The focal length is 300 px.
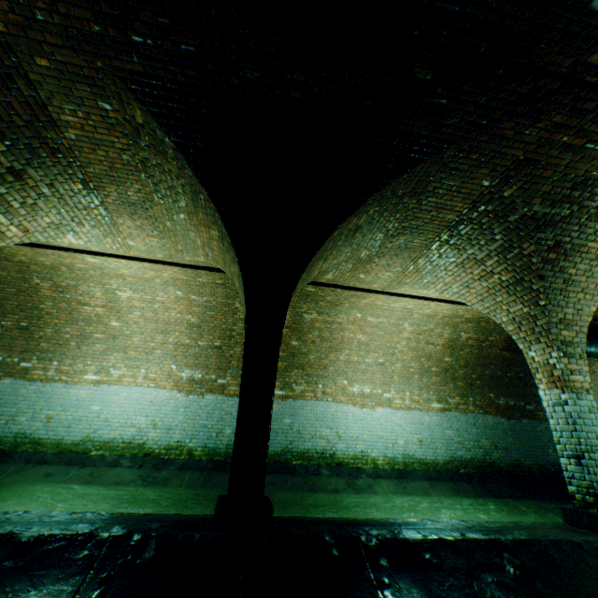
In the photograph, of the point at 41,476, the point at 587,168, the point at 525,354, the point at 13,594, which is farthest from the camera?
the point at 41,476

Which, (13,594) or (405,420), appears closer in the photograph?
(13,594)

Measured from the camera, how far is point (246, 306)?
4.18 m

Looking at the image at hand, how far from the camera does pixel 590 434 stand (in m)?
4.46

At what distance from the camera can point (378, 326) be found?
29.5 ft

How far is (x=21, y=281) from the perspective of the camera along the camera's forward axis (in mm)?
7559

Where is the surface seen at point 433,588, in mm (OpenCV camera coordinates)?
(1245, 2686, 2777)

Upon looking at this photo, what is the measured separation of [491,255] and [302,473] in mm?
6843

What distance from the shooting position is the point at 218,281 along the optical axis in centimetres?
734

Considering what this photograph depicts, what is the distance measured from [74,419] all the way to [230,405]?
3840 mm

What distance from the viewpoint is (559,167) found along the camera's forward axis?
3.92 metres

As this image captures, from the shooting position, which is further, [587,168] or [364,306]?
[364,306]

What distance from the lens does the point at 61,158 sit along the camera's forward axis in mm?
4211

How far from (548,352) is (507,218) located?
7.74 ft

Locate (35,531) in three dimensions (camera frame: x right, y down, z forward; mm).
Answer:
(-2497, 2196, 2828)

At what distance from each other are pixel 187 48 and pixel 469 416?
1107cm

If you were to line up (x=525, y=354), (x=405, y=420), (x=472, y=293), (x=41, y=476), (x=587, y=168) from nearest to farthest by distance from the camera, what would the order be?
(x=587, y=168) → (x=525, y=354) → (x=472, y=293) → (x=41, y=476) → (x=405, y=420)

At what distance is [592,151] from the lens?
358 centimetres

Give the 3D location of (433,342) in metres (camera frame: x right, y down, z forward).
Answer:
(4.21, 1.37, 9.40)

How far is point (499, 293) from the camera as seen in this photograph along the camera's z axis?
555cm

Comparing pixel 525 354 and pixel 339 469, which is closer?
pixel 525 354

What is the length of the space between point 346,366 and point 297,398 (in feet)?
5.80

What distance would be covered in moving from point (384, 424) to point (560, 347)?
17.3 feet
